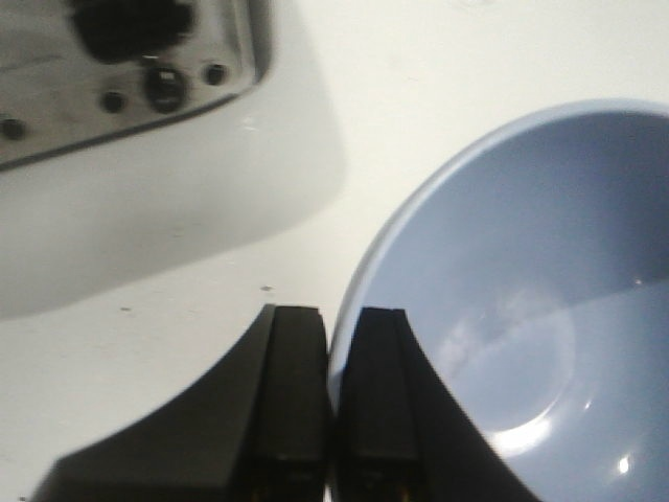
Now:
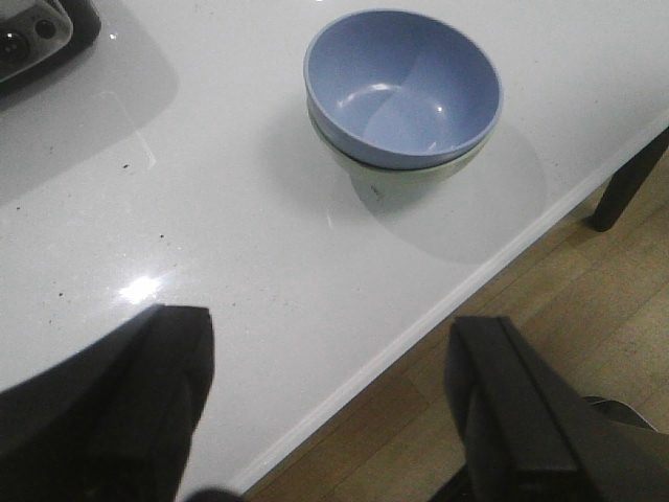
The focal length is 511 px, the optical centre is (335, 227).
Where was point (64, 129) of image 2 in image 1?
[196, 201]
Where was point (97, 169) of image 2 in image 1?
[231, 282]
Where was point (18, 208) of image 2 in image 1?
[123, 309]
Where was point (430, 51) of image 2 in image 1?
out of view
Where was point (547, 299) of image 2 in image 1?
hidden
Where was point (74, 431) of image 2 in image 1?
on the gripper
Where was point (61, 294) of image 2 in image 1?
hidden
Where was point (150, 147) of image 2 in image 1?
[299, 269]
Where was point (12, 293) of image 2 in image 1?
[106, 436]
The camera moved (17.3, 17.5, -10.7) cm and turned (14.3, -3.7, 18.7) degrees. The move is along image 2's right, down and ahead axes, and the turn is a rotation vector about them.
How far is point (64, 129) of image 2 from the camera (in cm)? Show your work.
Match in image 1: (196, 201)
Lens distortion: small
With the camera's turn undone = (196, 201) rotated by (-14.3, 3.7, -18.7) degrees = (247, 369)
Parallax in y = 369 - 129 = 240 px
Pixels from centre = 369 - 227 = 142 px
Depth = (focal length * move down - pixels from centre * move ahead) / parallax = (511 * 17.5 - 142 * (-10.7)) / 240 = (8942.5 - (-1519.4)) / 240 = 10461.9 / 240 = 43.6 cm
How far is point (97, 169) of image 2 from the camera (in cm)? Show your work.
Match in image 1: (231, 282)
Lens distortion: small
With the camera's turn undone = (231, 282) rotated by (-14.3, 3.7, -18.7) degrees = (305, 442)
Parallax in y = 442 - 169 = 273 px
Pixels from centre = 442 - 227 = 215 px
Depth = (focal length * move down - pixels from centre * move ahead) / parallax = (511 * 17.5 - 215 * (-10.7)) / 273 = (8942.5 - (-2300.5)) / 273 = 11243 / 273 = 41.2 cm
